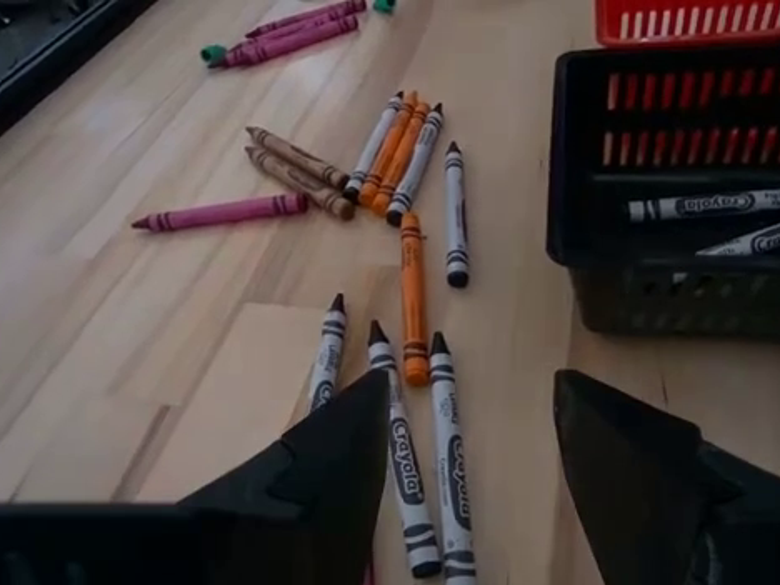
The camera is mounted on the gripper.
If the pink crayon at (282, 205) were pushed toward the right edge of the photo, would it get horizontally farther from the orange crayon at (415, 344)?
=> no
To centre the black basket at (689, 119) by trimming the frame, which side should I trim, right or left?
=> left
Which of the gripper's sides, left or right, faces away from the pink crayon at (282, 205) from the wrist camera's view?
=> right
Which half of the frame is the better place to drop a tool that must not touch the black basket at (689, 119), left or right?
=> left
Which side of the photo, top or bottom, should a crop start from so that the pink crayon at (282, 205) disappears before the orange crayon at (415, 344)?
=> top
With a dark bar growing down from the image's top, would the pink crayon at (282, 205) stay uncovered longer than the orange crayon at (415, 344)?
=> no
